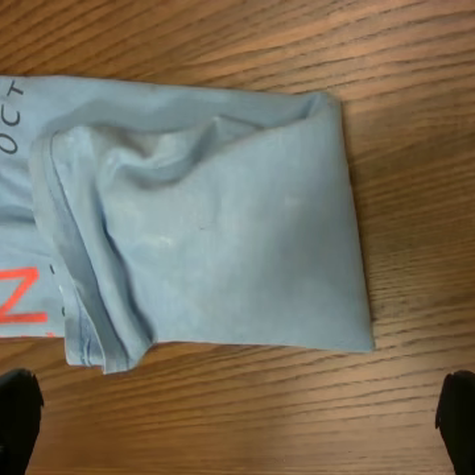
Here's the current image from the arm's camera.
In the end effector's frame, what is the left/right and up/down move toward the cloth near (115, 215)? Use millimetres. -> The sideways and vertical offset from the gripper's axis to the cloth near (115, 215) is 72 mm left and 20 mm down.
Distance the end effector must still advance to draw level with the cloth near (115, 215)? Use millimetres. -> The approach depth from the fingertips to the cloth near (115, 215) is about 156 mm.
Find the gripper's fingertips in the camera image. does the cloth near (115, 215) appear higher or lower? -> In the camera image, the cloth near (115, 215) appears higher than the gripper's fingertips.
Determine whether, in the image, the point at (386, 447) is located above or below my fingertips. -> The point at (386, 447) appears below the fingertips in the image.
